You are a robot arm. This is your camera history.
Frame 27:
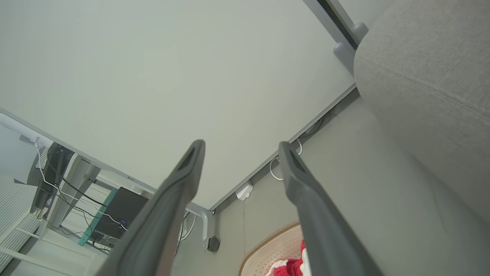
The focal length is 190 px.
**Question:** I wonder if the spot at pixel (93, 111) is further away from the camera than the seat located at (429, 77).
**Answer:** yep

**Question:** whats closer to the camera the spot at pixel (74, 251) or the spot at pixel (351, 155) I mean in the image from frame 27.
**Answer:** the spot at pixel (351, 155)

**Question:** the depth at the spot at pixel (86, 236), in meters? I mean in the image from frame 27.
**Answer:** 1.428 m

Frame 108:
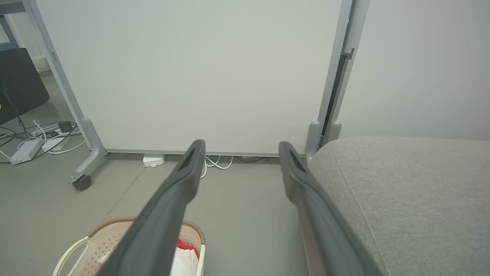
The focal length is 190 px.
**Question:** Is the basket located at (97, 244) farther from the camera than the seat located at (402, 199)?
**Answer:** yep

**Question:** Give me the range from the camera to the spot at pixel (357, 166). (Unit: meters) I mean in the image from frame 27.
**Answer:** 0.591 m

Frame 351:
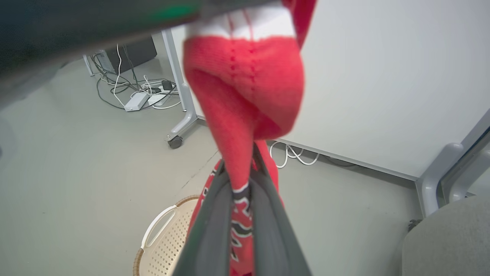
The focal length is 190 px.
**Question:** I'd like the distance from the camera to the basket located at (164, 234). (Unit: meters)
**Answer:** 0.464 m

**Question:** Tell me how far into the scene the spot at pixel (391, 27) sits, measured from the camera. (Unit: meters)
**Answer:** 0.412 m

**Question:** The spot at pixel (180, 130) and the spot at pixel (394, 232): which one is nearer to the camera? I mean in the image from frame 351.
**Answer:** the spot at pixel (394, 232)

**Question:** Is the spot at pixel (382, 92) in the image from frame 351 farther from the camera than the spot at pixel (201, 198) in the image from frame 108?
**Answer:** nope

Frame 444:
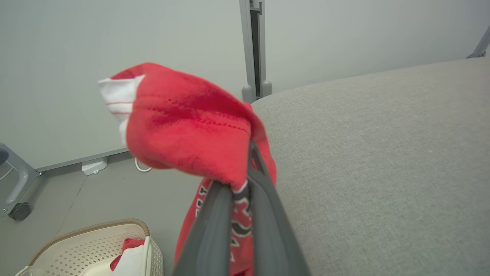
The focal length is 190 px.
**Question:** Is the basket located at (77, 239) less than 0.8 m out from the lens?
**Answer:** yep

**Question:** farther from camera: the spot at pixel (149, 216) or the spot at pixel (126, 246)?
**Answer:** the spot at pixel (149, 216)

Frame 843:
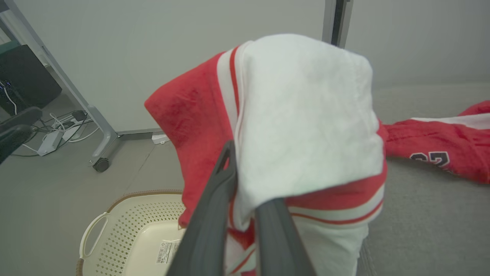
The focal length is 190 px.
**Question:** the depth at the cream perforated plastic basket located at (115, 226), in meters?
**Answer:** 0.517 m

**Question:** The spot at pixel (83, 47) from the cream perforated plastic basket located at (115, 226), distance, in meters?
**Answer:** 0.619 m

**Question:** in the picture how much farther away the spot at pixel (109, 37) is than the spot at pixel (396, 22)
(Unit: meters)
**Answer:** 0.085 m

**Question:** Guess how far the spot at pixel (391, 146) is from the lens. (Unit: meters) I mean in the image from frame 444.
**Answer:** 0.259 m

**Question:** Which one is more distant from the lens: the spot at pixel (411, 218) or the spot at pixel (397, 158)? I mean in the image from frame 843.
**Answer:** the spot at pixel (397, 158)

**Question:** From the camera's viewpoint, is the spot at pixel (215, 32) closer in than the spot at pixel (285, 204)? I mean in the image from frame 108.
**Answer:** yep

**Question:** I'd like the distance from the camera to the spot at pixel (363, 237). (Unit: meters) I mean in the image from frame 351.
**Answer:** 0.548 m

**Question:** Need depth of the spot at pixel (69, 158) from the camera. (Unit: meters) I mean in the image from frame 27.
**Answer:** 0.822 m

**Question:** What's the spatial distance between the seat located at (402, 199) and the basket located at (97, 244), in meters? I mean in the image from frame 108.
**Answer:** 0.652 m

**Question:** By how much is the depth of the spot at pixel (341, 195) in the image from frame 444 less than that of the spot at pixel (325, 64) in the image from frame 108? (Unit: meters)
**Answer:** 0.388 m

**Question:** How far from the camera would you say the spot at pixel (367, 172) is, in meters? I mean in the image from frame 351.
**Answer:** 0.728 m

